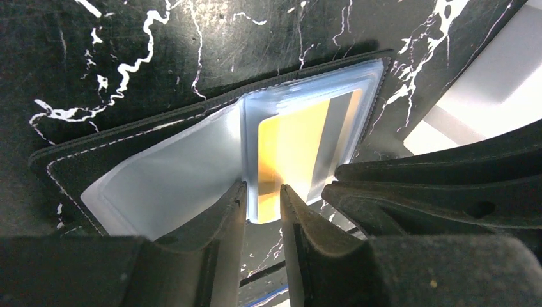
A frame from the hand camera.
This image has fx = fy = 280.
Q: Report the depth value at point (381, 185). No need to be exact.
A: I'd say 5 inches.
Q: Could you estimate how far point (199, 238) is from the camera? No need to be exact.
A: About 3 inches from the camera.
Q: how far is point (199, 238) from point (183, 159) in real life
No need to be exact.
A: Straight line: 2 inches.
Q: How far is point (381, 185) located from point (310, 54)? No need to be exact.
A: roughly 3 inches
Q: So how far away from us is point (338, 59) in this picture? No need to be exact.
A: The camera is 5 inches from point (338, 59).
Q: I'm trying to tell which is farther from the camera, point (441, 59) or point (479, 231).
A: That's point (441, 59).
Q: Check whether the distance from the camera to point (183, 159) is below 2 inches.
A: no
